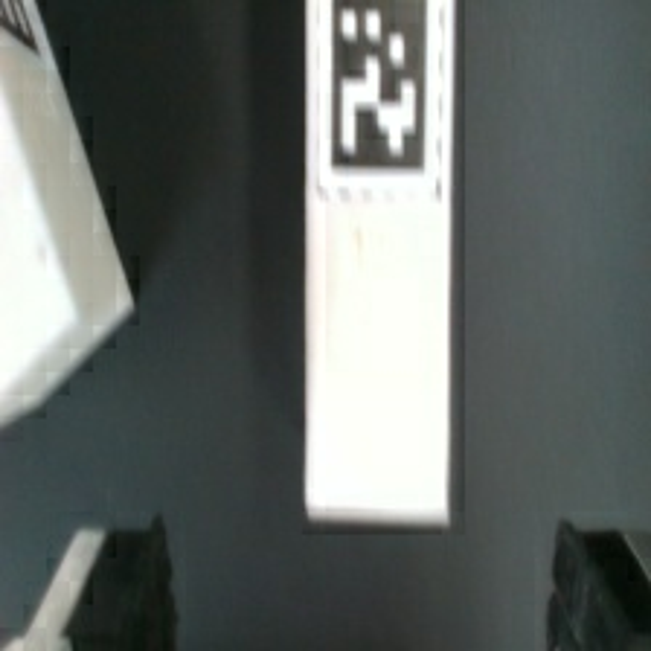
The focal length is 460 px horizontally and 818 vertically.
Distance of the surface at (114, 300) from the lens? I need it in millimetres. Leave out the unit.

116

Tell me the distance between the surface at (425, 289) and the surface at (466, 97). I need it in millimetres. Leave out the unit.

45

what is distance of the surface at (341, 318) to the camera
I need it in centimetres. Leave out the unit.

9.8

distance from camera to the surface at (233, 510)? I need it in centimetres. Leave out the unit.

12.9

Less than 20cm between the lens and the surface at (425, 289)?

Yes.

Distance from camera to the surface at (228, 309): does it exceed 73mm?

Yes.

